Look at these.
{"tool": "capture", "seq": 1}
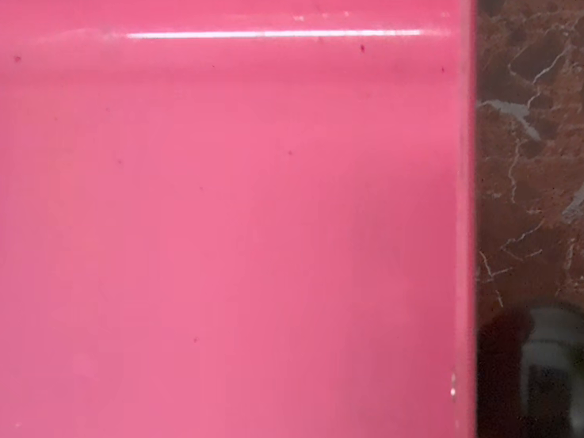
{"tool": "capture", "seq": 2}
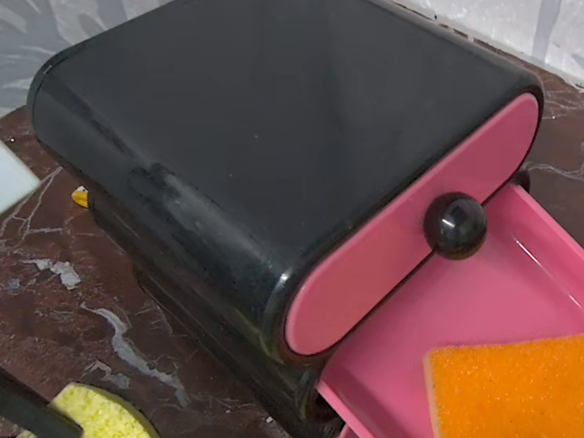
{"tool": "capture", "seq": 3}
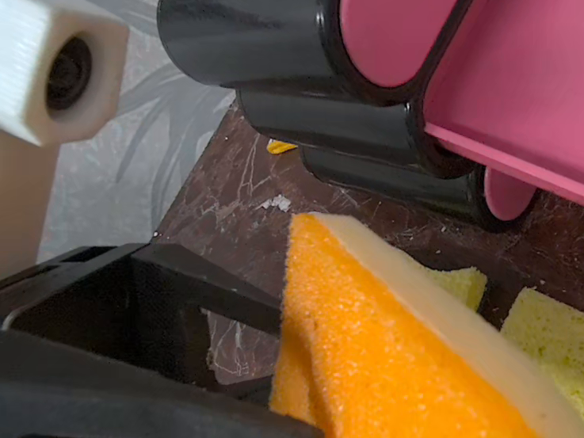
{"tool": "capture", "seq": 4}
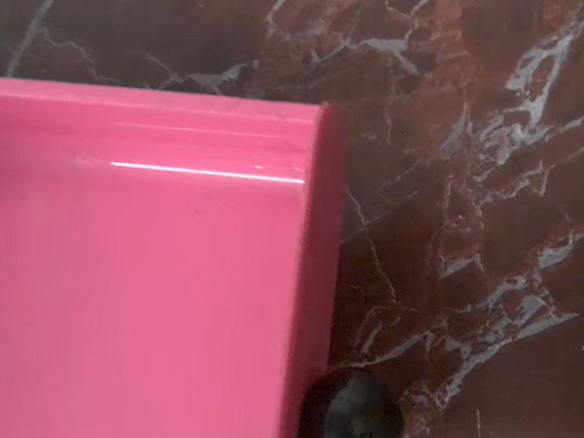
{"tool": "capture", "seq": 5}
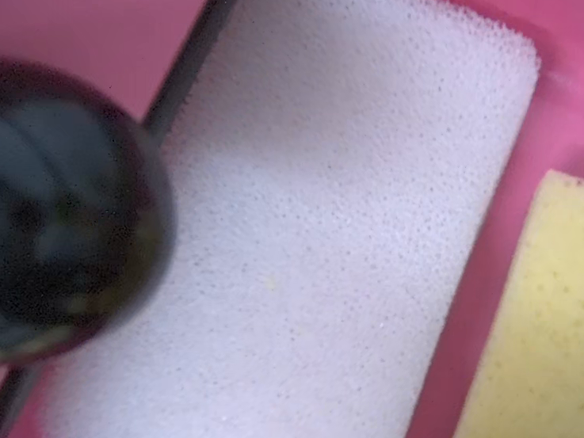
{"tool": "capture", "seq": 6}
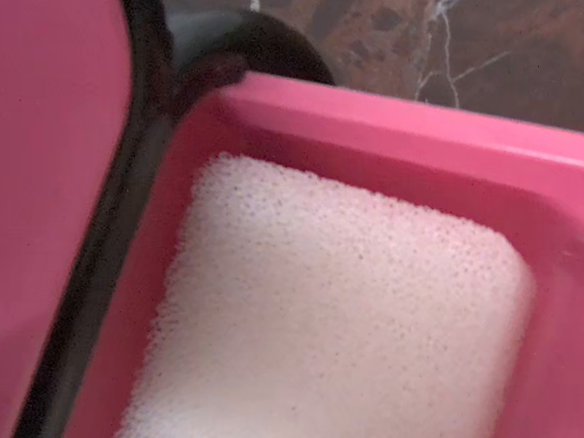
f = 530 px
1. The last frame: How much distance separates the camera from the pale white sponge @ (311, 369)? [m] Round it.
0.10m
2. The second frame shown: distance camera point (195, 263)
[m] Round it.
0.24m
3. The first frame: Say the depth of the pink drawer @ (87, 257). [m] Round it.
0.15m
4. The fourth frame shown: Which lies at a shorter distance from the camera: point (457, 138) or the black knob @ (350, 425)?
the black knob @ (350, 425)
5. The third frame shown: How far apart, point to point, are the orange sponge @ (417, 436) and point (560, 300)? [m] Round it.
0.22m
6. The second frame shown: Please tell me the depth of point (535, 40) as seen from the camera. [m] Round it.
0.60m
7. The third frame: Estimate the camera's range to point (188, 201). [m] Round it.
0.70m
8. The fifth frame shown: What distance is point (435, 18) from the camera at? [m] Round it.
0.12m
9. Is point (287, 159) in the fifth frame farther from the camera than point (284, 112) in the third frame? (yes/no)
no
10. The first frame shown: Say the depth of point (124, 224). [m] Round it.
0.15m
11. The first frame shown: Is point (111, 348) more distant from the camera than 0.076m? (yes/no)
yes
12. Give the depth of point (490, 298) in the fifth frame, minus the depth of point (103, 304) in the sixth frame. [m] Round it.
0.03m
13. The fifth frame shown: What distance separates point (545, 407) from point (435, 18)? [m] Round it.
0.08m
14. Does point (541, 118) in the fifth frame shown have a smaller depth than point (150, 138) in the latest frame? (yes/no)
no
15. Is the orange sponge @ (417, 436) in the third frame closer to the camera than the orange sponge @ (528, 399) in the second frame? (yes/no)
yes
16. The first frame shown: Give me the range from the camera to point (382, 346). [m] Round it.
0.12m
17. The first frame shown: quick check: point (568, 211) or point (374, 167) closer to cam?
point (374, 167)
